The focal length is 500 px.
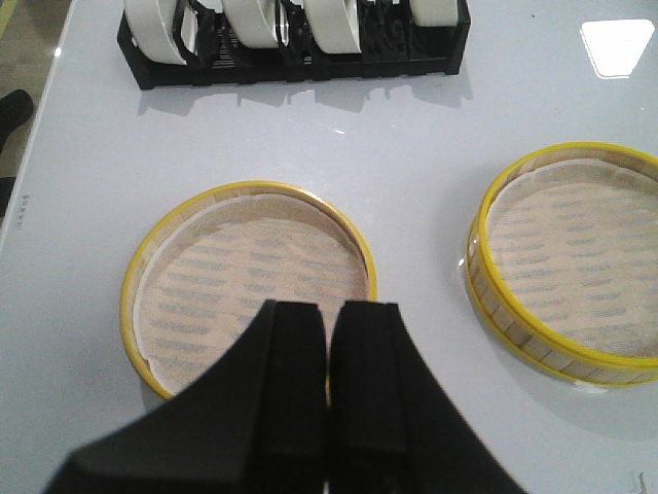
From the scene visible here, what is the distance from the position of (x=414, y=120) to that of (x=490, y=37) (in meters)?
0.174

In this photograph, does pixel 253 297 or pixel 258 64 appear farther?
pixel 258 64

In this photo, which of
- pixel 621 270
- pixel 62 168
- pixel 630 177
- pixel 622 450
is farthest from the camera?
pixel 62 168

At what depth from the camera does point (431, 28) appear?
0.608 meters

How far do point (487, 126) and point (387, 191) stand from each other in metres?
0.150

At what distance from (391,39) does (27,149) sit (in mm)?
462

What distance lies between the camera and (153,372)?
42.0 centimetres

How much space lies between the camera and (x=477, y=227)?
1.484ft

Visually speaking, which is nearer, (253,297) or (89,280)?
(253,297)

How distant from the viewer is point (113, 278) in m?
0.519

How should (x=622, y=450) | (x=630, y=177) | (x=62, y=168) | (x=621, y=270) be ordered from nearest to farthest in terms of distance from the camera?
(x=622, y=450)
(x=621, y=270)
(x=630, y=177)
(x=62, y=168)

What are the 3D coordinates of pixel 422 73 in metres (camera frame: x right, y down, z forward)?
(0.116, -0.189, 0.634)

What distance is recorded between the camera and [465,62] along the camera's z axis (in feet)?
2.116

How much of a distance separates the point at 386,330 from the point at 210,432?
0.146 feet

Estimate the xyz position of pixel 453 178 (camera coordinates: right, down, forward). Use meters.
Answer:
(0.137, -0.051, 0.559)

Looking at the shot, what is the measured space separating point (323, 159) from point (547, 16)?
1.224 feet

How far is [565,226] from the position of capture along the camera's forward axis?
1.587 feet

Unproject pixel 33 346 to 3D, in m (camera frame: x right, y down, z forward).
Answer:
(-0.283, 0.116, 0.485)

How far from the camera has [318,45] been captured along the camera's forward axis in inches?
23.35

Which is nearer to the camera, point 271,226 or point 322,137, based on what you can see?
point 271,226

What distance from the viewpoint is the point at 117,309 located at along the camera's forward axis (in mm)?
503

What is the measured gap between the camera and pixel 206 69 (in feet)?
2.057

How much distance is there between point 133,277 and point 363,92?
1.151 ft
